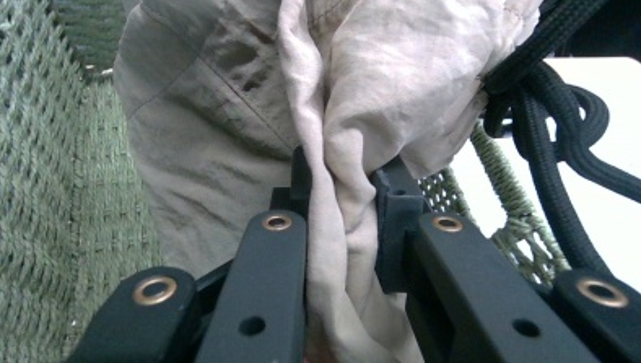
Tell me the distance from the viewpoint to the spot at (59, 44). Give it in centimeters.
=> 25.8 centimeters.
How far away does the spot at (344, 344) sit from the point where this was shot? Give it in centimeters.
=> Around 7.5 centimeters.
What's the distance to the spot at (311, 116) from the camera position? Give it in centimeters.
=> 9.1 centimeters from the camera.
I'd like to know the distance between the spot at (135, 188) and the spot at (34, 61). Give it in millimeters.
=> About 101 millimeters apart.
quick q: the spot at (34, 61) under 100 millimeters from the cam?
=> no
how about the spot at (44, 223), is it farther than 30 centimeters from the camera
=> no
